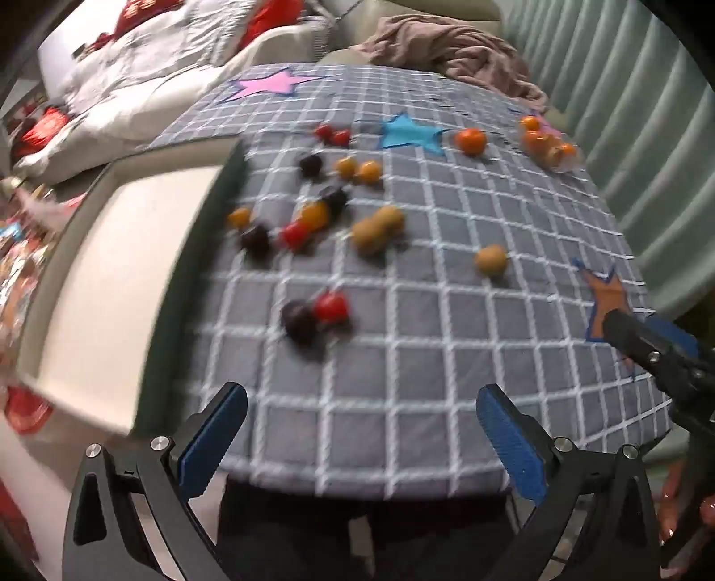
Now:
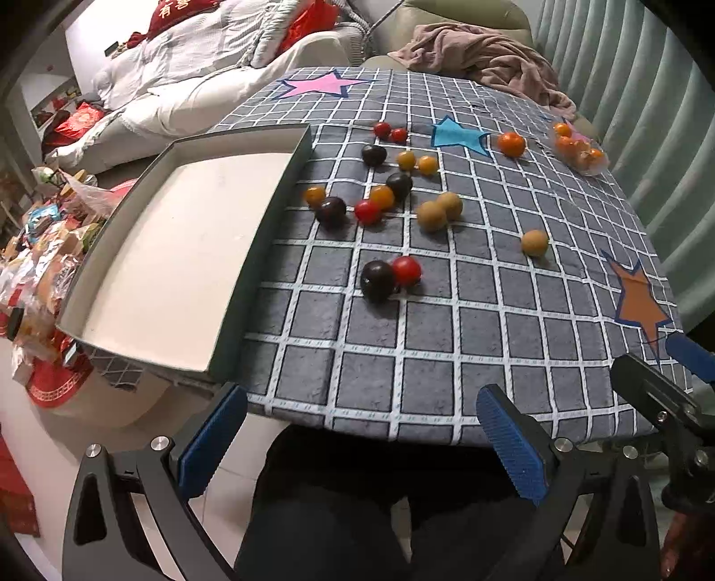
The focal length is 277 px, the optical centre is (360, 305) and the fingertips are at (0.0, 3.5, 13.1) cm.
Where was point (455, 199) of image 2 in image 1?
[395, 213]
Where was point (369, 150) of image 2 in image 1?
[304, 158]
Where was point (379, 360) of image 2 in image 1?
[304, 412]
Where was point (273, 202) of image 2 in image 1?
[195, 229]
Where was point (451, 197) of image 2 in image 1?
[389, 212]
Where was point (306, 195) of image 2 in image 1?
[232, 218]
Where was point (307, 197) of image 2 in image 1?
[234, 220]
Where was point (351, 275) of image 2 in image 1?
[277, 312]
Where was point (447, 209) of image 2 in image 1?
[386, 226]
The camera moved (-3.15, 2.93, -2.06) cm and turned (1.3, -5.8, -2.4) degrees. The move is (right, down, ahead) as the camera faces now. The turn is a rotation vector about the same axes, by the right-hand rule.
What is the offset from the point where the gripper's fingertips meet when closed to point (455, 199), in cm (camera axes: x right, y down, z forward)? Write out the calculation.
Match in image 1: (395, 213)
Lens distortion: too large to triangulate
Depth ≈ 21.8 cm
Right of the camera ≈ 8.3 cm
Down from the camera ≈ -9.3 cm
Offset = (right, down, depth) - fingertips = (8.3, -9.3, 21.8) - (0.0, 3.5, 13.1) = (8.3, -12.8, 8.7) cm
Is that point where the fingertips would close? no
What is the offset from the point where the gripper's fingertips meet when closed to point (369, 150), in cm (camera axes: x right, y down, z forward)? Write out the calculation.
Match in image 1: (304, 158)
Lens distortion: too large to triangulate
Depth ≈ 25.8 cm
Right of the camera ≈ 1.0 cm
Down from the camera ≈ -16.2 cm
Offset = (right, down, depth) - fingertips = (1.0, -16.2, 25.8) - (0.0, 3.5, 13.1) = (1.0, -19.7, 12.7) cm
Is that point where the fingertips would close? no
